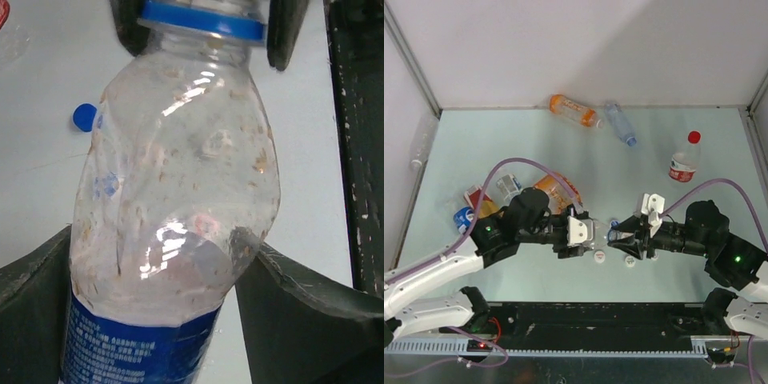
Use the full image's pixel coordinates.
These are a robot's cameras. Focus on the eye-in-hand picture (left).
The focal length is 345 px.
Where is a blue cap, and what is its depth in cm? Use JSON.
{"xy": [83, 117], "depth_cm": 38.6}
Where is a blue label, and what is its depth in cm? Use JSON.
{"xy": [134, 350], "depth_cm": 9.5}
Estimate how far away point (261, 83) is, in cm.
34.3
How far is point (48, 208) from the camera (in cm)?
38.3
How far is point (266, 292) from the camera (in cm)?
9.7
